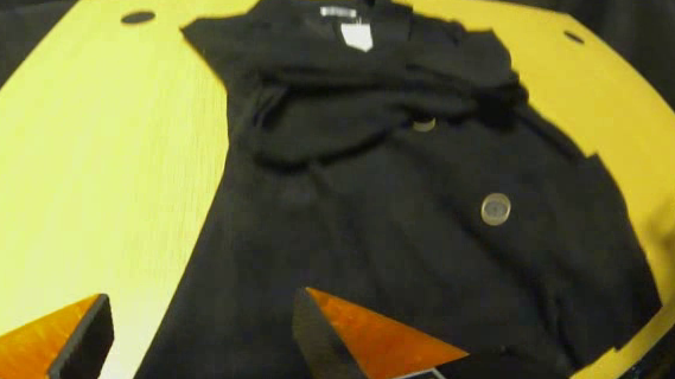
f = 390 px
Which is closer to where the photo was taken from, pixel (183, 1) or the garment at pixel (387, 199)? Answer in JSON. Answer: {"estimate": "garment at pixel (387, 199)"}
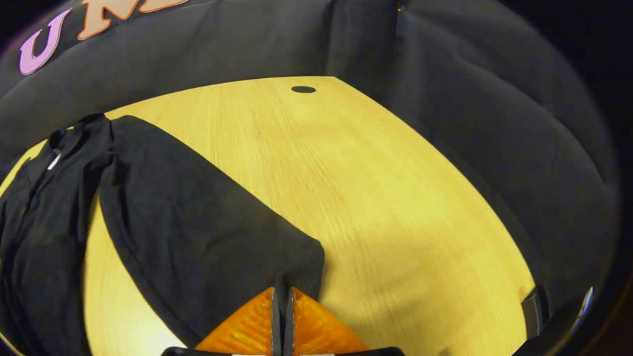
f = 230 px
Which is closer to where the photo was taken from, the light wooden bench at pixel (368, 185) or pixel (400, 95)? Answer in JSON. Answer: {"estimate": "light wooden bench at pixel (368, 185)"}
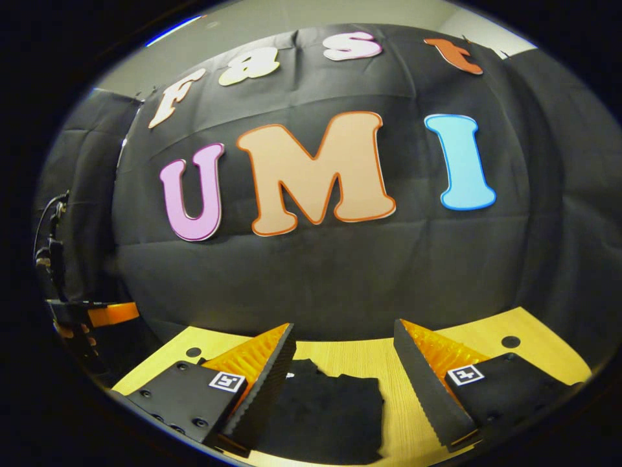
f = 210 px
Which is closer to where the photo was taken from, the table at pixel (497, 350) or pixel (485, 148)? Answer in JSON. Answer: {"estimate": "table at pixel (497, 350)"}
